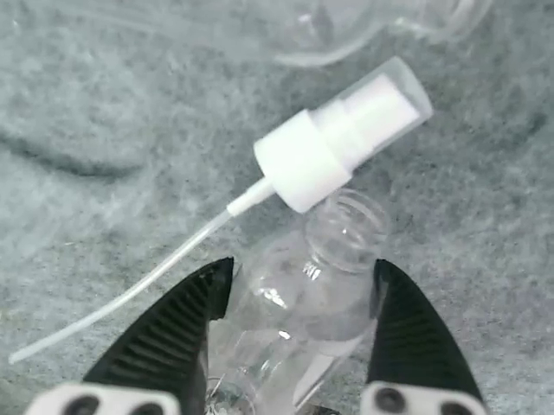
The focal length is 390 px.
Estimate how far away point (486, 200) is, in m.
0.127
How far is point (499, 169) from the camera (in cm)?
12.1
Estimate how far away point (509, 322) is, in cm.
15.4
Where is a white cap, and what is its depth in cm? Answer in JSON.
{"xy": [308, 157], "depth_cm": 10.4}
